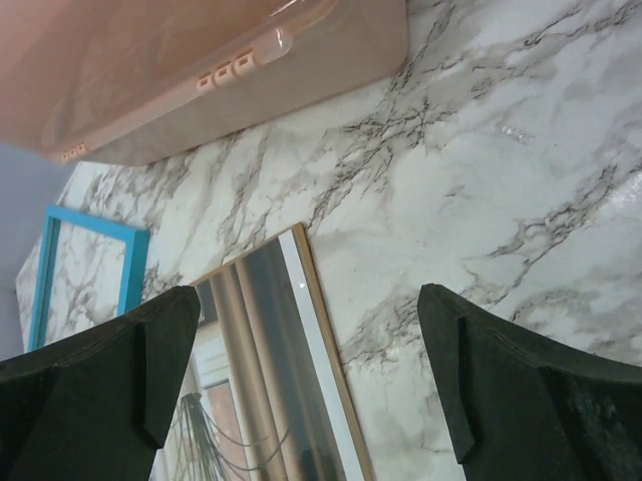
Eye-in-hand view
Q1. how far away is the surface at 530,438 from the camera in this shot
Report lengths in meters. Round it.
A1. About 0.07m.

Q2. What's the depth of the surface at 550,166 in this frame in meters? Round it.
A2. It's about 0.23m away.

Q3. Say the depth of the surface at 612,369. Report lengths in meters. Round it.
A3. I'd estimate 0.07m.

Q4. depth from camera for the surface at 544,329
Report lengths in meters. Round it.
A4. Estimated at 0.23m.

